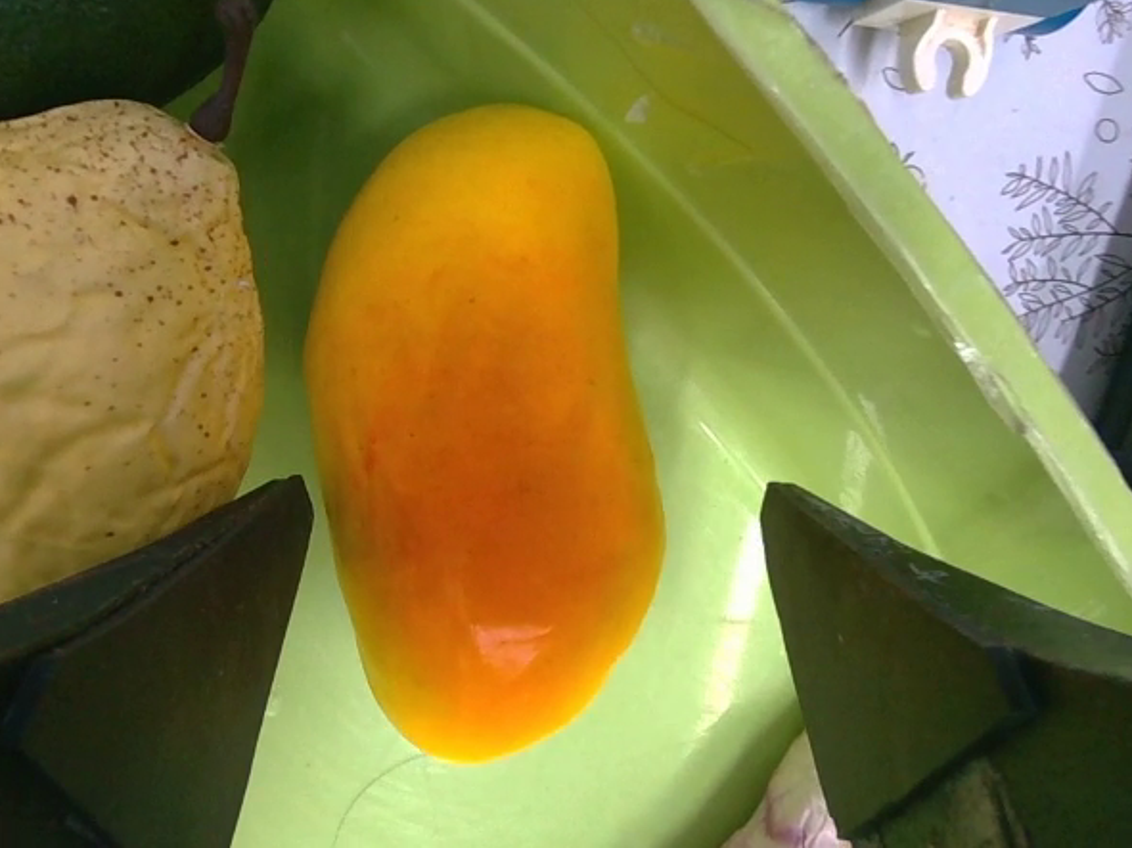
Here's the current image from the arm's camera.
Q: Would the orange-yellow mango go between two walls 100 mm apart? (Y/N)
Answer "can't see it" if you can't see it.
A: Y.
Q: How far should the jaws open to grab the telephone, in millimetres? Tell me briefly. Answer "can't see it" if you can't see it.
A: can't see it
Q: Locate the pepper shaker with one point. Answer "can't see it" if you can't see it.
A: can't see it
